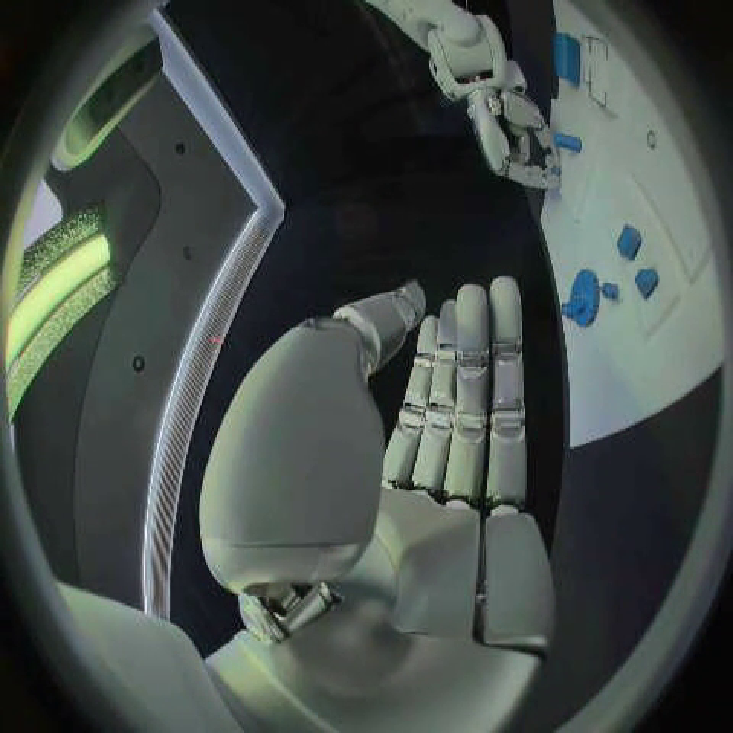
From the camera, how far is the spot at pixel (260, 232)? Tell me briefly.
Answer: Approximately 1.45 metres.
What's the camera depth reading for the spot at pixel (187, 396)? Tell me briefly.
Answer: Looks like 1.07 metres.
Checking: how far is the spot at pixel (187, 396) from the spot at pixel (260, 232)? Tell me briefly.
Answer: 1.16 metres
How far is the spot at pixel (290, 176) from me, looking through this camera? Tell me briefly.
Answer: 1.35 metres or so.
Work out how far the spot at pixel (243, 219) is from the camera's viewpoint. Answer in a sentence.
Answer: The spot at pixel (243, 219) sits about 1.37 metres away.
how far between the spot at pixel (290, 176) and the spot at pixel (269, 226)
Answer in a sentence.
Answer: It comes to 0.39 metres.
Estimate the camera's range to the spot at pixel (222, 249). Tell me briefly.
Answer: Roughly 1.26 metres from the viewpoint.
